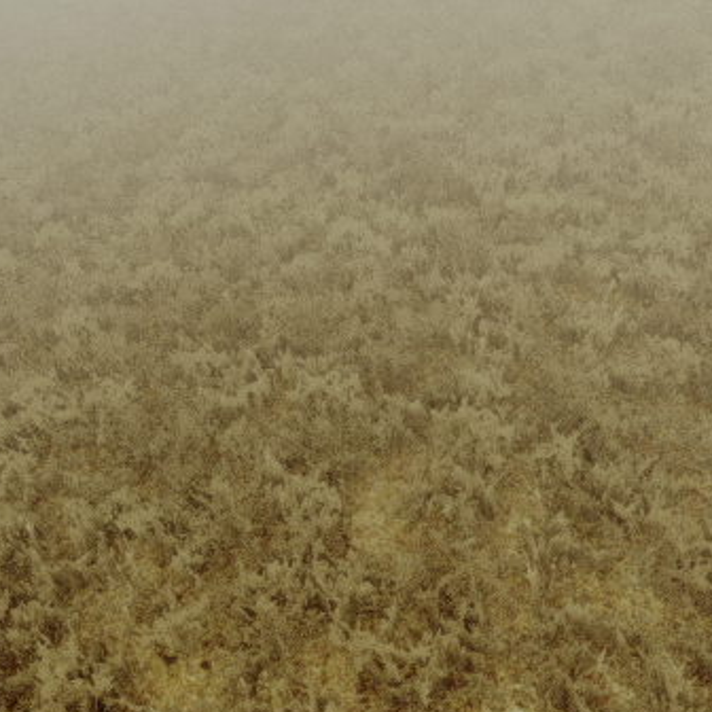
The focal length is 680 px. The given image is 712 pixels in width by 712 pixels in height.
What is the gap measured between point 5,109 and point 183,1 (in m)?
8.07

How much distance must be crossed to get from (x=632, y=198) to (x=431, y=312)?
112 inches

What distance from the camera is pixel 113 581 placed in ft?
16.2

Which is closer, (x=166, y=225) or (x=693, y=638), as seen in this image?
(x=693, y=638)

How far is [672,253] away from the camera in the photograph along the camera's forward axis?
730cm

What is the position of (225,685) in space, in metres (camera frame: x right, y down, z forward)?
(-0.88, 2.13, 4.54)

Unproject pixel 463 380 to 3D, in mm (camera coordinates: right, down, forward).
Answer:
(827, 174, 5652)

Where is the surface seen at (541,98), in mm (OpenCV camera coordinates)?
(2587, -3693, 9780)

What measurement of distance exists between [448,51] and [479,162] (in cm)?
397

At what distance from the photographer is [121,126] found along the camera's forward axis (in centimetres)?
1117

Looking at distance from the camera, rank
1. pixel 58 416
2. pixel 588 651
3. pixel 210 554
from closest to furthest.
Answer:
pixel 588 651 < pixel 210 554 < pixel 58 416

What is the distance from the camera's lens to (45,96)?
45.5 feet

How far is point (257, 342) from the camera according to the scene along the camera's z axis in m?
7.13

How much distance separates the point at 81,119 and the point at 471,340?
31.2 ft

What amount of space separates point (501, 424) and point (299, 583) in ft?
6.20

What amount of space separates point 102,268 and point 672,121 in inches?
291

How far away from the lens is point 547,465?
560cm

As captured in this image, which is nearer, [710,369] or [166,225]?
[710,369]

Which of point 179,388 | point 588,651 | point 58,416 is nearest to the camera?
point 588,651

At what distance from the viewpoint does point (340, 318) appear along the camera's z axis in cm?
709

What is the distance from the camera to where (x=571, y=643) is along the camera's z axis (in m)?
4.52

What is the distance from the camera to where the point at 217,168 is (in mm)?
9925

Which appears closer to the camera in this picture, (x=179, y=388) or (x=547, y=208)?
(x=179, y=388)
